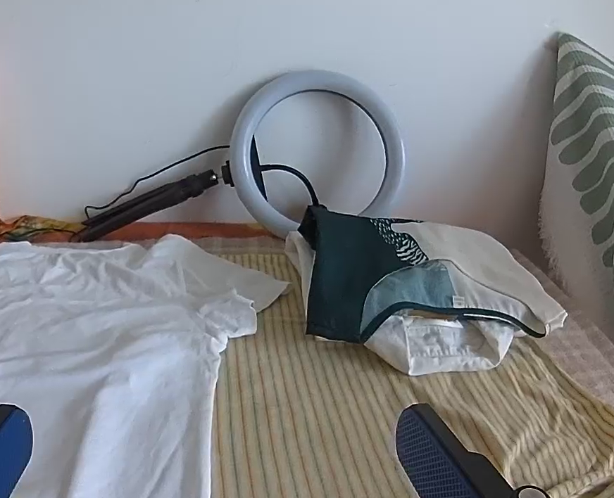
Q1. am i right that the surface at <116, 150> is further from camera than the surface at <391, 320>
A1. yes

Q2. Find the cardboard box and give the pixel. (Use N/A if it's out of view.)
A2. N/A

Q3. Is the surface at <372, 265> at less than 100 centimetres from the camera?
A3. yes

Q4. Does this frame include the striped yellow sheet?
A4. yes

